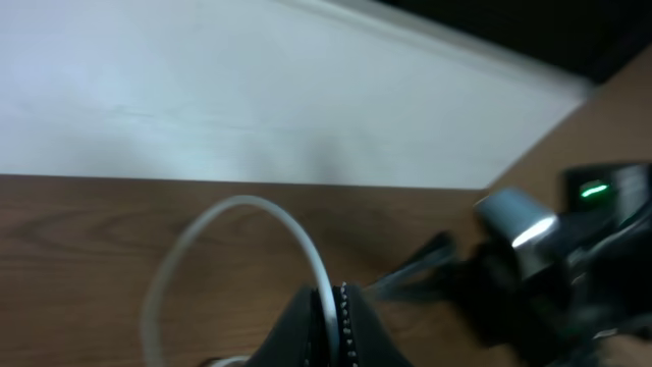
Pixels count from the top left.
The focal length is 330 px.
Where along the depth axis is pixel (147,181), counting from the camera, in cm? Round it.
Around 57 cm.
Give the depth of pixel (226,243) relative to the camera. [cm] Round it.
Its depth is about 56 cm.
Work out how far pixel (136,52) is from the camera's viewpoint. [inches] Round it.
About 16 in from the camera.
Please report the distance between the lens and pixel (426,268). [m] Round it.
Around 0.27 m.
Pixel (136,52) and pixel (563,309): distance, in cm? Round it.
About 50 cm, straight-line.
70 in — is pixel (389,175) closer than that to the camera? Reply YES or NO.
YES.
